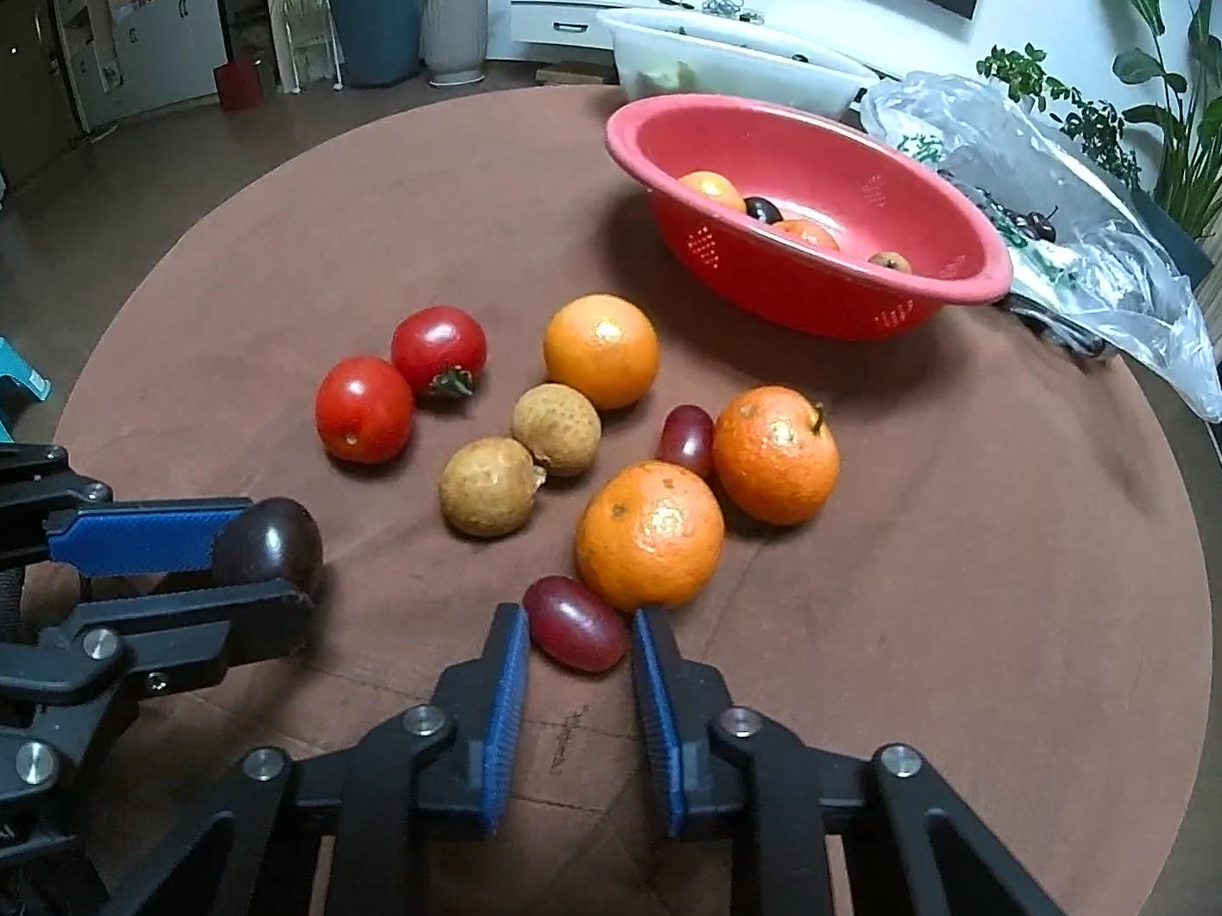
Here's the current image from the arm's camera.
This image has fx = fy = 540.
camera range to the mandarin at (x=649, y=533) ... 12.0 centimeters
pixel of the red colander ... (x=795, y=287)
